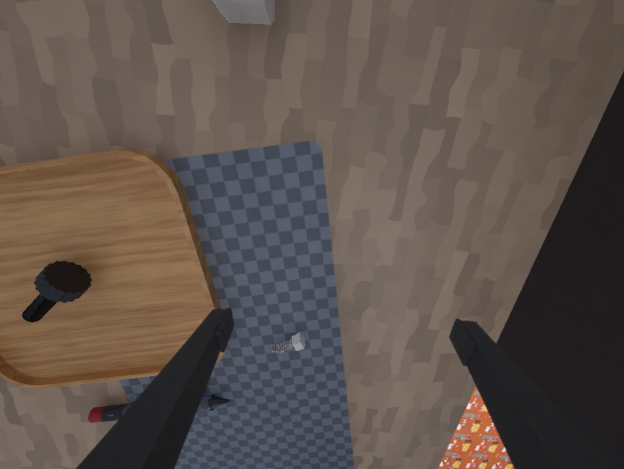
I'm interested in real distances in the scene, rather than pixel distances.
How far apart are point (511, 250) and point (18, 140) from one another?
1.177ft

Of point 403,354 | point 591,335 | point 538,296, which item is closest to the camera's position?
point 403,354

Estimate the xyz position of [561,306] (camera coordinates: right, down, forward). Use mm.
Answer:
(473, 139, 510)

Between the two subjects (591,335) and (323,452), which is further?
(591,335)

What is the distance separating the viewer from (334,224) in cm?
20.4

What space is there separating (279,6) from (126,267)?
204mm

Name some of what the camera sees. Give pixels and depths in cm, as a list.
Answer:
- tray [87, 231]: 19.7 cm
- bolt [291, 343]: 22.8 cm

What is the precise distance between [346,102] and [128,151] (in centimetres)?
14.0

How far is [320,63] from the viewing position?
0.17 metres

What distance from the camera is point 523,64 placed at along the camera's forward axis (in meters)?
0.17

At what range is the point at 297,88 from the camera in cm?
17.5

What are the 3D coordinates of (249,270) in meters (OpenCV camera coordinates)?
(-0.050, 0.029, 0.214)

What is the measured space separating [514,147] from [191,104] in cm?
21.6

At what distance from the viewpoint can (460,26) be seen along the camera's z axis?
0.17 meters

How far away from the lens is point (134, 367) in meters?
0.24

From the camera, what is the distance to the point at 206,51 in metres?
0.17

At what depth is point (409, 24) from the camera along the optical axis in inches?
6.53
